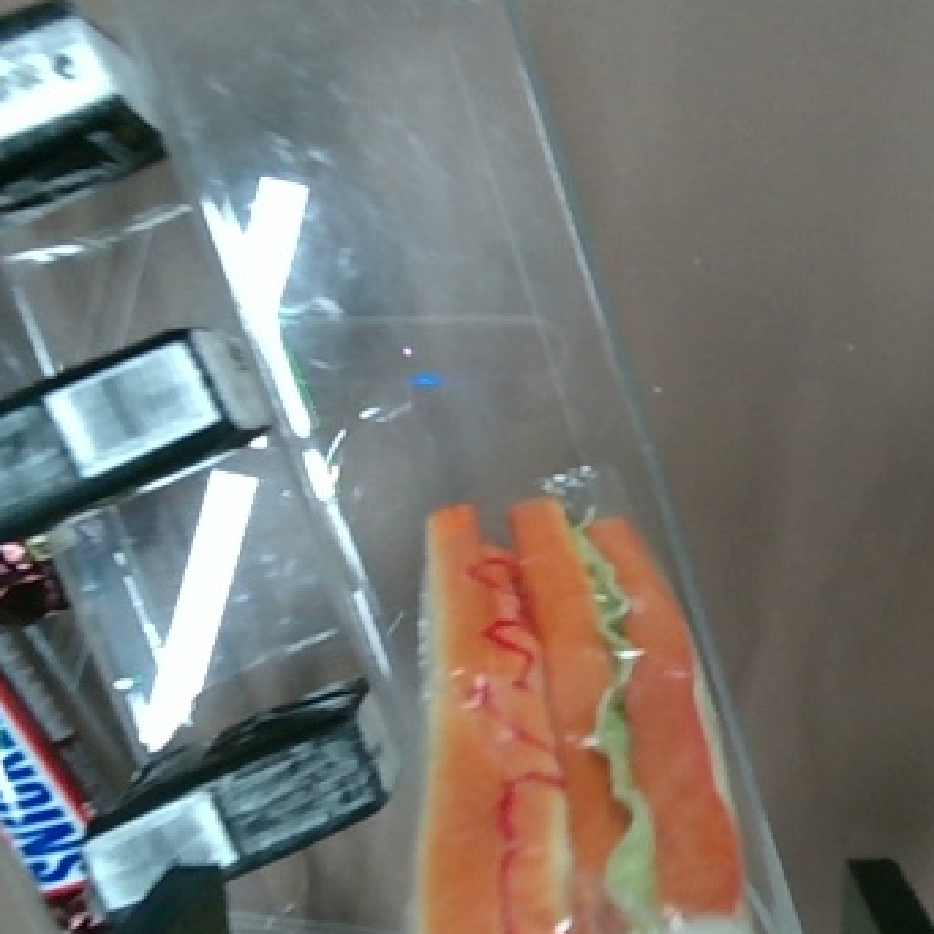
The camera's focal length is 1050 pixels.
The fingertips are 23.6 centimetres off the table.
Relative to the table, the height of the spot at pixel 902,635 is 0.0 centimetres.
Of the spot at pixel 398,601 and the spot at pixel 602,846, the spot at pixel 602,846 is higher.
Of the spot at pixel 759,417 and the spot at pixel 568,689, the spot at pixel 759,417 is lower.
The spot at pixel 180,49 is 13.8 centimetres above the table.
